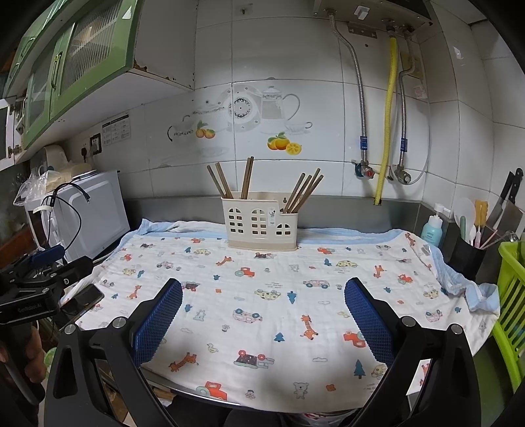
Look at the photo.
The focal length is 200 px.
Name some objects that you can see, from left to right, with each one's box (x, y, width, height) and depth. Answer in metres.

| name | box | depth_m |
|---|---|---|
| printed white cloth | [77, 225, 420, 188] | 0.306 |
| beige plastic utensil holder | [222, 192, 76, 59] | 0.513 |
| light blue pump bottle | [420, 203, 31, 44] | 0.421 |

